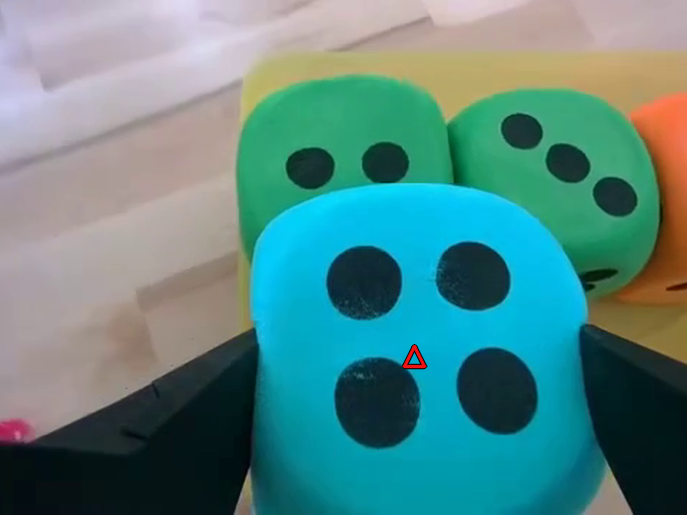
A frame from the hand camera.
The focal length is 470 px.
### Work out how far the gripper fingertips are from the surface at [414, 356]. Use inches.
0.7 inches

